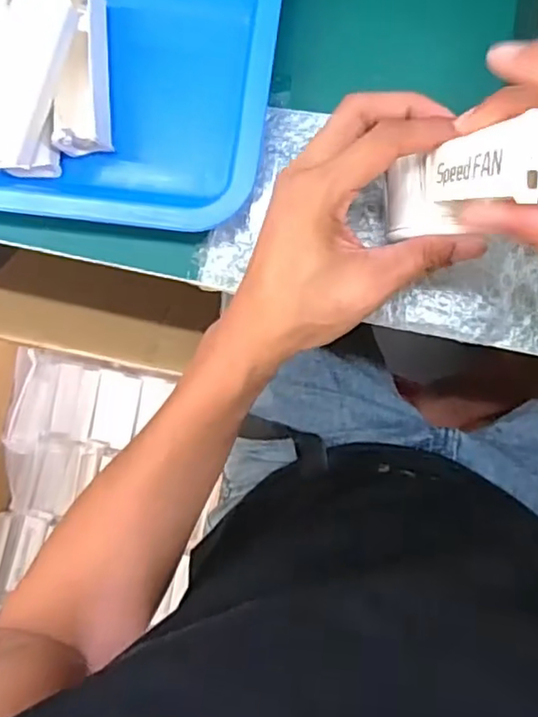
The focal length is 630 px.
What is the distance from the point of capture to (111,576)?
377 millimetres

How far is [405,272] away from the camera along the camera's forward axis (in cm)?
30.5

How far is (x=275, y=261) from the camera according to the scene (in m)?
0.305

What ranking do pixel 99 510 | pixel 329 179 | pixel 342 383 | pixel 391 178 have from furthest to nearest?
pixel 342 383, pixel 99 510, pixel 391 178, pixel 329 179

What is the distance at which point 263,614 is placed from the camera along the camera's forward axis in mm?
298

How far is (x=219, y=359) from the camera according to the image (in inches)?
13.26

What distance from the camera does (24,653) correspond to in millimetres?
360

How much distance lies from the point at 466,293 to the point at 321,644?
19.1 centimetres

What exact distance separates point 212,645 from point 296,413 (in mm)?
295

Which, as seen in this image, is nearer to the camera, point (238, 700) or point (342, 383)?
point (238, 700)

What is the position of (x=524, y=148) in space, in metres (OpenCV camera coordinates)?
(0.092, -0.075, 0.208)

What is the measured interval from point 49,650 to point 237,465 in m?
0.251

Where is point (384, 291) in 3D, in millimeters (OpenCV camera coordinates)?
(59, -35, 307)

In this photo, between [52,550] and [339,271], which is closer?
[339,271]

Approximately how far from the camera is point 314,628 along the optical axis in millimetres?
290

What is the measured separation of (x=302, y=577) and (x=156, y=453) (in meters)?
0.099

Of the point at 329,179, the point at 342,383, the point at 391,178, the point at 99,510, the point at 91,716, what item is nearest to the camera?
the point at 91,716

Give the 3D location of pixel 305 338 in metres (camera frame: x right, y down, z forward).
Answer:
(0.019, -0.012, 0.315)

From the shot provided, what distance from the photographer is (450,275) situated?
351mm

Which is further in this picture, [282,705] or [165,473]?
[165,473]

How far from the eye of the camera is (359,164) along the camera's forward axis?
0.283 meters

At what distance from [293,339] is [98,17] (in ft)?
0.794

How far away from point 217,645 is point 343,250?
176 millimetres
